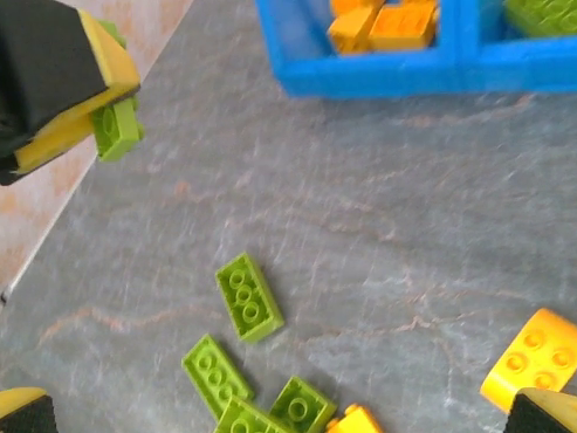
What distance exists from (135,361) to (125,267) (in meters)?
0.100

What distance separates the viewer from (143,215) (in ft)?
1.571

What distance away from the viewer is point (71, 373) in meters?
0.429

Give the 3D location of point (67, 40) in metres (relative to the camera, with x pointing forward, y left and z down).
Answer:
(0.187, 0.090, -0.072)

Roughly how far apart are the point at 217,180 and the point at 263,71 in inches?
5.15

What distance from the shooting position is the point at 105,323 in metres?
0.436

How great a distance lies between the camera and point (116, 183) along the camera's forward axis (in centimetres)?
52.4

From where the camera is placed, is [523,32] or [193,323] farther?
[193,323]

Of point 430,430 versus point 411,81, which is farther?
point 411,81

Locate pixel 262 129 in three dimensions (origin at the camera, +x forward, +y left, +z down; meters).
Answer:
(0.451, 0.026, -0.085)

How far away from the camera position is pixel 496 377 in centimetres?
25.3

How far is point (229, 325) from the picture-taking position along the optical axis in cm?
37.0

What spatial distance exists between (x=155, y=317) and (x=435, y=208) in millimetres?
260

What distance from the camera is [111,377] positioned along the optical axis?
1.325ft

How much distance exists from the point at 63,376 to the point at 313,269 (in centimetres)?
27.5

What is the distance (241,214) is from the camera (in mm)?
416

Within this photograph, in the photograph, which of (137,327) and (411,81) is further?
(137,327)
